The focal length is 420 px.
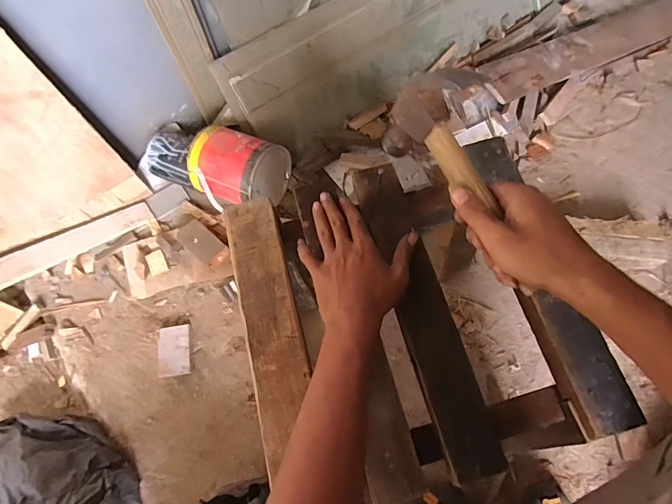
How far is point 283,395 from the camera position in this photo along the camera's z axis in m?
0.437

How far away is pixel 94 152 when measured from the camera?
0.868 m

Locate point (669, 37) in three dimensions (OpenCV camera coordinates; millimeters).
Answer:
(897, -577, 1100)

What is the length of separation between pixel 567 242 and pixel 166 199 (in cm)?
89.5

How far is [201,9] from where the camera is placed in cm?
84.8

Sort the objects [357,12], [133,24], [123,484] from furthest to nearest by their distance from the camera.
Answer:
[357,12] → [133,24] → [123,484]

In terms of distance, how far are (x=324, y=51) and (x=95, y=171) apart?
0.553m

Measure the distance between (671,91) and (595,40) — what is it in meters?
0.229

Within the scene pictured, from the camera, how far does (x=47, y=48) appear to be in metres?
0.762

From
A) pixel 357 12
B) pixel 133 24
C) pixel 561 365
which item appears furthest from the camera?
pixel 357 12

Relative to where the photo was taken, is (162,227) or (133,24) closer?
(133,24)

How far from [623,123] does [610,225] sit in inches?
13.56

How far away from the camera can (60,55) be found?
30.77 inches

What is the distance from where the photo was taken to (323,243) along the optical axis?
495 millimetres

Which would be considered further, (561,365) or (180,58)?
(180,58)

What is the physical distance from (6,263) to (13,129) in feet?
0.926

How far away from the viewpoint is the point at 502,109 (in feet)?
3.322

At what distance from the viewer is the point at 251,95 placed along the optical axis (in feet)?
3.044

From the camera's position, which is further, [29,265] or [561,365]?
[29,265]

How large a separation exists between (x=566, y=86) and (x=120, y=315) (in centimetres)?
116.7

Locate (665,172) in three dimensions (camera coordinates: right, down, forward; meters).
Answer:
(0.764, -0.184, 0.946)

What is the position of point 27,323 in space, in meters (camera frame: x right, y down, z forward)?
(-0.645, 0.150, 0.913)

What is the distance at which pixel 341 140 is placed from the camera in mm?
1005
